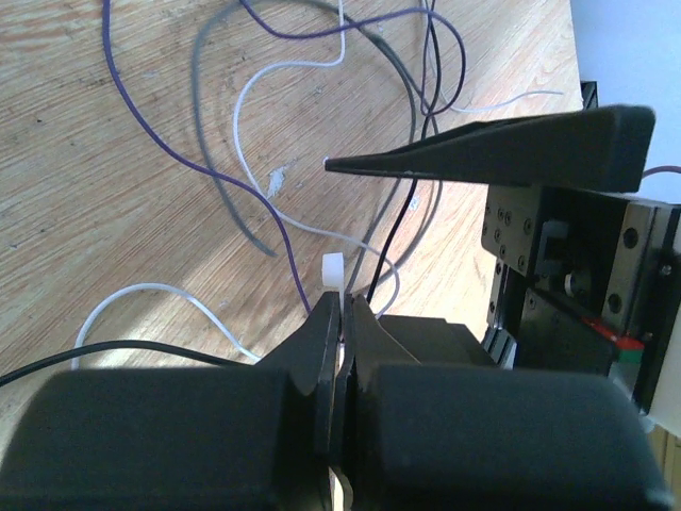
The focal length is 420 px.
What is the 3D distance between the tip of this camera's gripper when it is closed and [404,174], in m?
0.06

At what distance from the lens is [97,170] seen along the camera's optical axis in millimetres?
135

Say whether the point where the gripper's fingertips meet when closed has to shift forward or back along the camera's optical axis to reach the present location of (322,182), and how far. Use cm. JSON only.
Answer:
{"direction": "forward", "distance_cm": 6.3}

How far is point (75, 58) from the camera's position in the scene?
128 mm

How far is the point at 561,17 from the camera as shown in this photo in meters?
0.49

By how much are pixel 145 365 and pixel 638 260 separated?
0.16 meters

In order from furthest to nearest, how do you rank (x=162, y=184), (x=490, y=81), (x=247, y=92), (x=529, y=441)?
1. (x=490, y=81)
2. (x=247, y=92)
3. (x=162, y=184)
4. (x=529, y=441)

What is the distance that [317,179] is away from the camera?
209mm

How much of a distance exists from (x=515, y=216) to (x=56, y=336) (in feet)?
0.56

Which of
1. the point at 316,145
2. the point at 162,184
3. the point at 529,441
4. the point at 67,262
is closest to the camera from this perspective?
the point at 529,441

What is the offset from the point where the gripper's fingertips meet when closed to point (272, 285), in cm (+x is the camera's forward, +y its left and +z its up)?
(4.2, 2.5, 0.4)

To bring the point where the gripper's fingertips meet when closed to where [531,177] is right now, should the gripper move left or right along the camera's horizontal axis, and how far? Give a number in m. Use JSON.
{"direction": "right", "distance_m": 0.064}

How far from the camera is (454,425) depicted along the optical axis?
0.103ft

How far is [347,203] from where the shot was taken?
0.747 ft

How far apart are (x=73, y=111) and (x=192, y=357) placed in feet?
0.31

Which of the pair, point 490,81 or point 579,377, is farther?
point 490,81

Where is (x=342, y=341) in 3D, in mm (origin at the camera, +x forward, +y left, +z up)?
(100, 0, -20)

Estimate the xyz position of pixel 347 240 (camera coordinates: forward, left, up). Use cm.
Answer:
(22.9, -0.3, 0.9)

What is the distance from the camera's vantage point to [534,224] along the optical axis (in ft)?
0.51

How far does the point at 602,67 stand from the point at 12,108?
0.73 m

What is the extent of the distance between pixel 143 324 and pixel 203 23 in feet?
0.38

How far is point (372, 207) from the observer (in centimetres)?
24.4

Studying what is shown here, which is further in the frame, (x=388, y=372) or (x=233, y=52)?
(x=233, y=52)

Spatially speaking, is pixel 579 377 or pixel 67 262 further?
pixel 67 262

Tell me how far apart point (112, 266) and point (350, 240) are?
0.12m

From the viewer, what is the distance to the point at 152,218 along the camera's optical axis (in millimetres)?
149

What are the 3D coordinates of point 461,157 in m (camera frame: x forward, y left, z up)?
(0.145, -0.042, 0.035)
